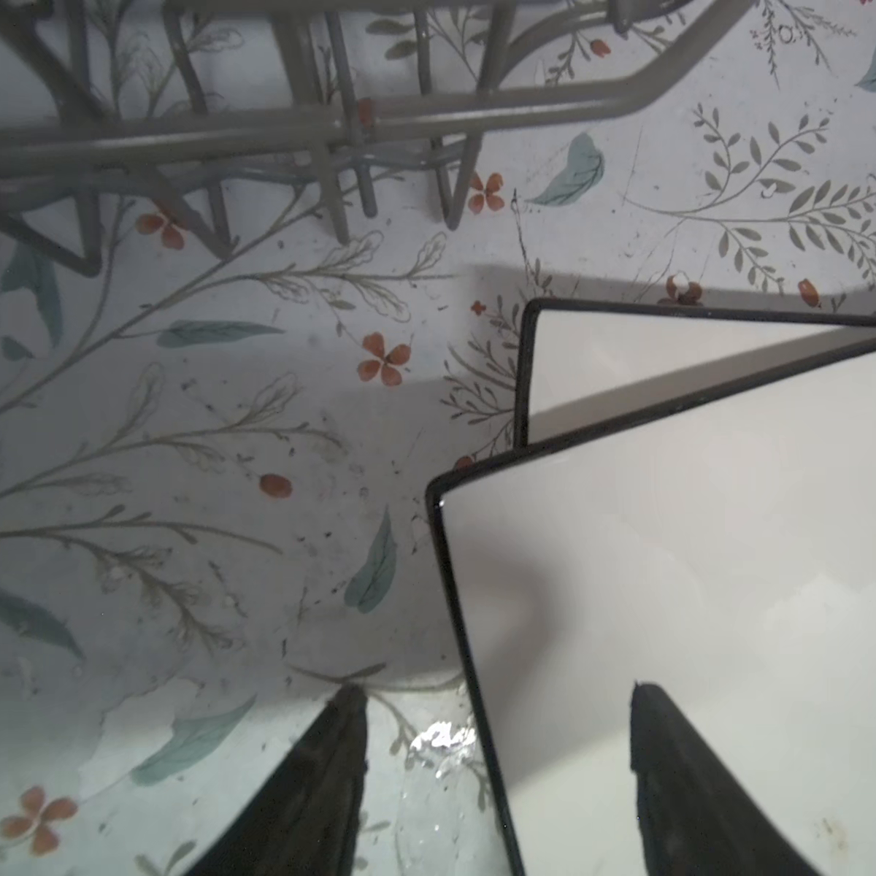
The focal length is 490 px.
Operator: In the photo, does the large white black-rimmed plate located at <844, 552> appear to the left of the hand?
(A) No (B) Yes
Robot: (A) No
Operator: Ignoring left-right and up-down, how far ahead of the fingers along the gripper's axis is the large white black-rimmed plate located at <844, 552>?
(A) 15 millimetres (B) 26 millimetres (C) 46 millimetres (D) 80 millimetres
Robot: (C) 46 millimetres
